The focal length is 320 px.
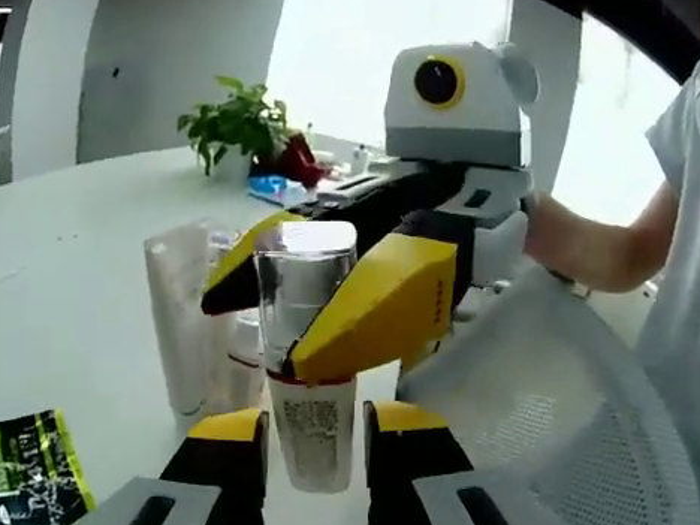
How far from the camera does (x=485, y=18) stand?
176.3 centimetres

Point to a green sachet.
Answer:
(20, 464)

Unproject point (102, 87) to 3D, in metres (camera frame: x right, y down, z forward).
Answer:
(-2.472, -1.819, 2.123)

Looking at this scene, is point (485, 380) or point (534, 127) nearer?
point (485, 380)

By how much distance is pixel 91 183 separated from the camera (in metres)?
0.675

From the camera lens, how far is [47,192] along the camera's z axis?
549 mm

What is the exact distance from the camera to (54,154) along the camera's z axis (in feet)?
5.597

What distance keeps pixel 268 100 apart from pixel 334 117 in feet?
4.666

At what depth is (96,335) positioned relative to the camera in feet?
0.884

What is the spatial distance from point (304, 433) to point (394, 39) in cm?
258.2

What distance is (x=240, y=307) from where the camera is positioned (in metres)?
0.097

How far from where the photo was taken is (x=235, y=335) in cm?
21.1

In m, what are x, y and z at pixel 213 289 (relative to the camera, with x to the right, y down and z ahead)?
(-0.041, 0.008, 0.090)

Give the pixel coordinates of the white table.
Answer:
[38,272]

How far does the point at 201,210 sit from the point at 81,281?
381mm

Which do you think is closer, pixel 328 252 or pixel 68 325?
pixel 328 252

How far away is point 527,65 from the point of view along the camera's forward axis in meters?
0.126

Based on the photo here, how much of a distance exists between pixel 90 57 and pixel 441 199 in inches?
155.05

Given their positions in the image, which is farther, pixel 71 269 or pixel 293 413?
pixel 71 269

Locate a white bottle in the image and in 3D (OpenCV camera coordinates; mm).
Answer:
[316,430], at (-10, 55, 94)
